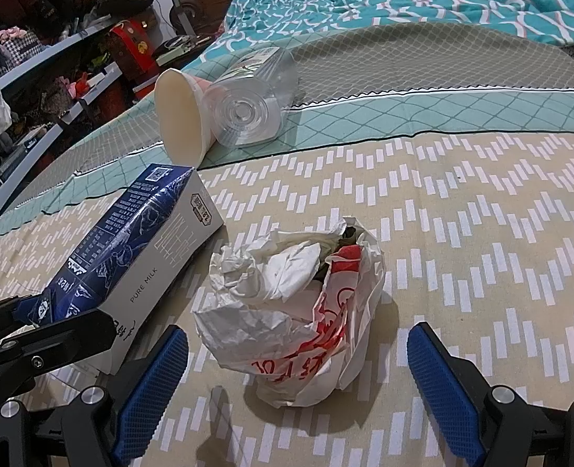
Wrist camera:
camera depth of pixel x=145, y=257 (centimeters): 15.0
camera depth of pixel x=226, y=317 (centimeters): 8.9
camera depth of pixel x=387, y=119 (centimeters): 23.7
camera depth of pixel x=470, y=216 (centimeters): 14.5
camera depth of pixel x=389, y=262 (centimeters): 14.4
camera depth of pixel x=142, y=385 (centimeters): 7.6
